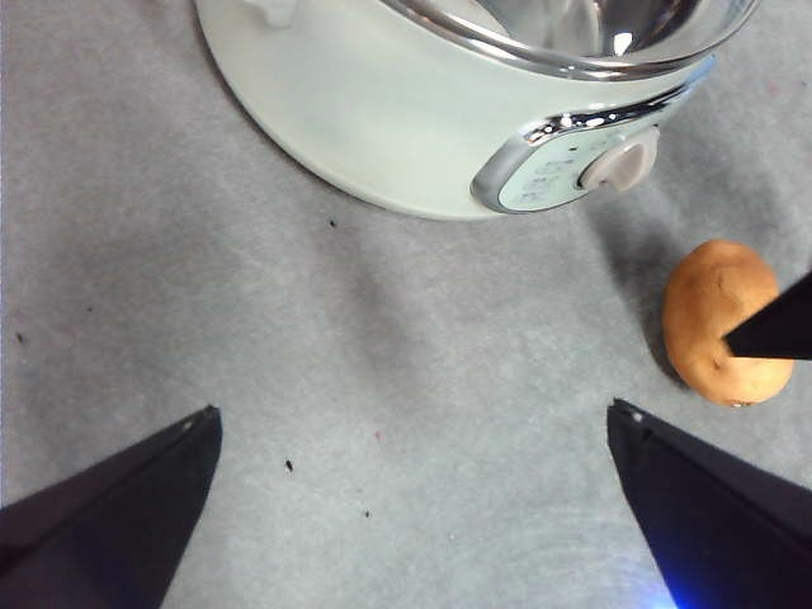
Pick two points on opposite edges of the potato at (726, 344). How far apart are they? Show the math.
Physical size ≈ 9.3 cm
Opposite edges: (708, 241), (738, 405)
Size in the image = √((738 - 708)² + (405 - 241)²) = 167 px
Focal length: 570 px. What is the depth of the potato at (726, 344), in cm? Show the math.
Depth = focal length × physical size / size in the image = 570 × 9.3 / 167 = 31.7 cm
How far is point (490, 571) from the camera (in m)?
0.277
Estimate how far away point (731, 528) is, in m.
0.091
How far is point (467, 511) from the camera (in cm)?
28.2
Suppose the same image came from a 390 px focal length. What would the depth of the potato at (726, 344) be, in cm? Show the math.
Depth = focal length × physical size / size in the image = 390 × 9.3 / 167 = 21.7 cm
